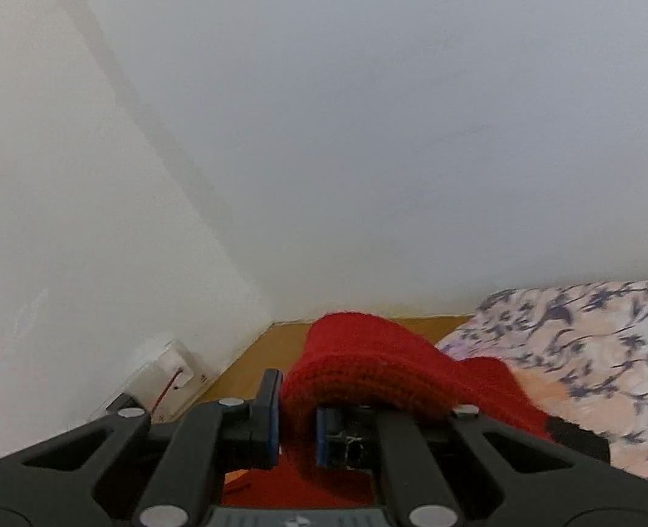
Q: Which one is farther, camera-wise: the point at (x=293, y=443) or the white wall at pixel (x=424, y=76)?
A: The white wall at pixel (x=424, y=76) is more distant.
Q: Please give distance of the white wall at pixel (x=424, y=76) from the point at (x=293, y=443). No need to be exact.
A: Straight line: 33 cm.
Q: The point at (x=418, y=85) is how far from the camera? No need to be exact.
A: Maybe 36 cm.
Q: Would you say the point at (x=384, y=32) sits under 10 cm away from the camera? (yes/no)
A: no
